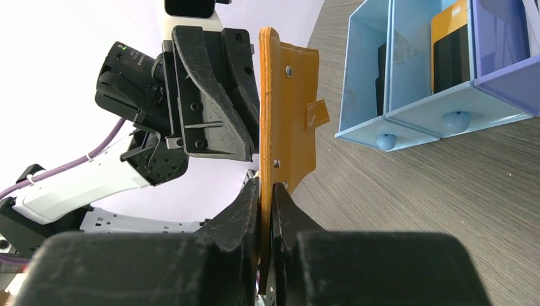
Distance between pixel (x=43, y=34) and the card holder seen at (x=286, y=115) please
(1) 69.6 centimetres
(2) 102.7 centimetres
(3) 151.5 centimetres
1
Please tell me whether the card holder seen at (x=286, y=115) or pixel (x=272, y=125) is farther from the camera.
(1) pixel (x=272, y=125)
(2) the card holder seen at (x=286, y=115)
2
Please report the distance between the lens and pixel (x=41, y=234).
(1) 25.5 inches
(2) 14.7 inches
2
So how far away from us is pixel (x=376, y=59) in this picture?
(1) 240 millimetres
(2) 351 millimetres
2
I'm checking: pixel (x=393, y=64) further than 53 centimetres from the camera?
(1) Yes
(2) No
2
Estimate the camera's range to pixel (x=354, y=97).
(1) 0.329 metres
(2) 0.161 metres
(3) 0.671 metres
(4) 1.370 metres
1
